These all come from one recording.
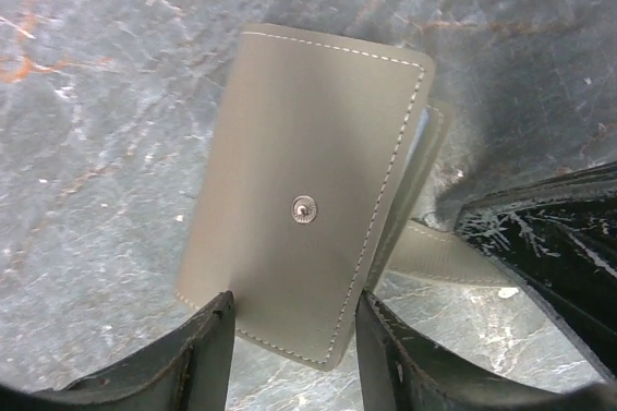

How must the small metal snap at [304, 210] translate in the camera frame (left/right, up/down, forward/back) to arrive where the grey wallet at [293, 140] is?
left 0.1 inches, then up 0.9 inches, then back 0.1 inches
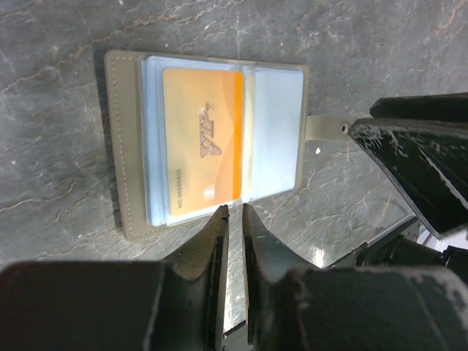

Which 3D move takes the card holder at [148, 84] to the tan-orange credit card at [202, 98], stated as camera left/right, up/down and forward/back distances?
right 1.0 inches, then down 0.1 inches, then forward 0.7 inches
